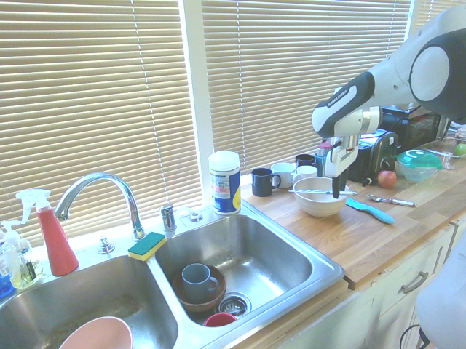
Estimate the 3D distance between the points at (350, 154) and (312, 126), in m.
0.219
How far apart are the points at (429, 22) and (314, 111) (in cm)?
33.2
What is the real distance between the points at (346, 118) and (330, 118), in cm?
5.8
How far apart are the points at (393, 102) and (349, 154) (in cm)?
34.6
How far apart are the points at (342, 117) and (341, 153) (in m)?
0.186
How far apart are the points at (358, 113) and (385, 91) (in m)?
0.173
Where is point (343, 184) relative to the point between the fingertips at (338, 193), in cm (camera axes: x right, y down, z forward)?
1.8, -3.1, 1.0
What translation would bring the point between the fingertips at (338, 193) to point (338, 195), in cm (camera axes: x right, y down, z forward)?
-1.6, 0.2, -3.7
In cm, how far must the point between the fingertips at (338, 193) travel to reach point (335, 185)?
6.2
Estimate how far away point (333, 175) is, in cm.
83.7
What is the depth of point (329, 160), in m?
0.831
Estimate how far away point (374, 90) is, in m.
0.564
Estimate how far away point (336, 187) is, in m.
0.901
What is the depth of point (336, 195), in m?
0.918
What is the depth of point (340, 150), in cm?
83.1
